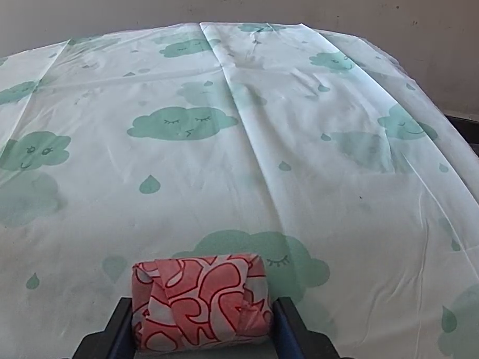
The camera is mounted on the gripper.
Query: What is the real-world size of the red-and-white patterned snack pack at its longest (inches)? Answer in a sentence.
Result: The longest measurement of the red-and-white patterned snack pack is around 1.9 inches.
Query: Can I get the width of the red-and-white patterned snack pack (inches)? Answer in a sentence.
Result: The real-world width of the red-and-white patterned snack pack is close to 1.2 inches.
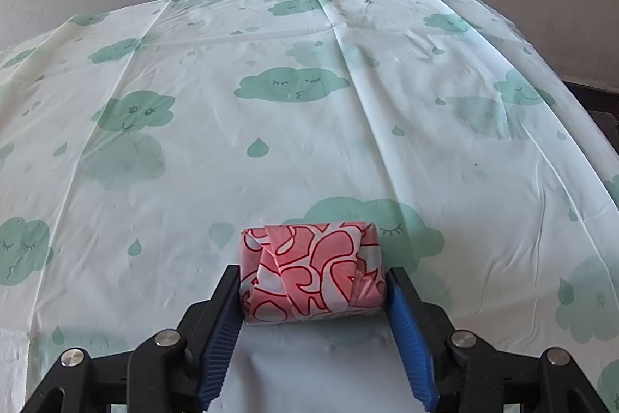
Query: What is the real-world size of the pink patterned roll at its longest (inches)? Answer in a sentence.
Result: The longest measurement of the pink patterned roll is around 1.9 inches.
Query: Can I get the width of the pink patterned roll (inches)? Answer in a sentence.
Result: The real-world width of the pink patterned roll is close to 1.3 inches.
